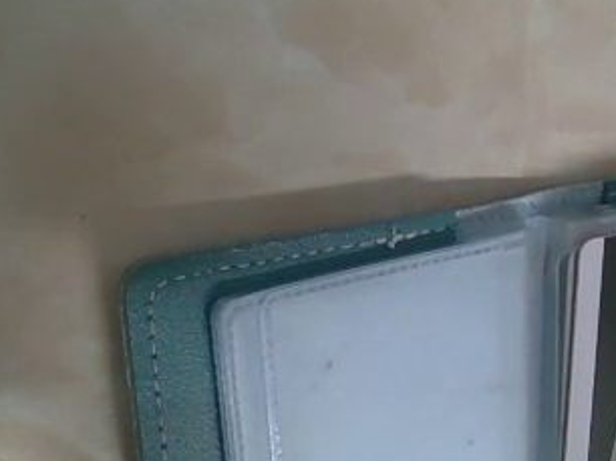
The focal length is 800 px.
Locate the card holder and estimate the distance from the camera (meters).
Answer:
[419,457], 0.139 meters

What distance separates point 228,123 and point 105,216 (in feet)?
0.075

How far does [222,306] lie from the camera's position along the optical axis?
4.59 inches

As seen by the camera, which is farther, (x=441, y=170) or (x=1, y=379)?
(x=441, y=170)

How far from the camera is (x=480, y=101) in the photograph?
0.144 metres

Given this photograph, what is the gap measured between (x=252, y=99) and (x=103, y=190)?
2.6cm

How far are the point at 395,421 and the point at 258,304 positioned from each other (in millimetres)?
35

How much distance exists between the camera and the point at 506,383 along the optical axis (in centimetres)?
14.5

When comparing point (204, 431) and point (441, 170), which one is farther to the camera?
point (441, 170)

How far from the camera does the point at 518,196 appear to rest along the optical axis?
15.3cm

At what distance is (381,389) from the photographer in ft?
0.436

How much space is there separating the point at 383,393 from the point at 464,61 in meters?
0.060

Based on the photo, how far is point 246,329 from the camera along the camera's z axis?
0.119 metres

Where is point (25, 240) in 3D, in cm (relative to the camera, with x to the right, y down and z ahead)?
(-3.8, 0.2, 11.1)

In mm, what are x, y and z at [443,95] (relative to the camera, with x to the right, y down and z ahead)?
(24, -24, 140)

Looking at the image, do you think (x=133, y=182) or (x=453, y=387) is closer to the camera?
(x=133, y=182)

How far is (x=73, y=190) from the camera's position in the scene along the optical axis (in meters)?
0.113

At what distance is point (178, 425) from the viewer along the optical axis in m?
0.119
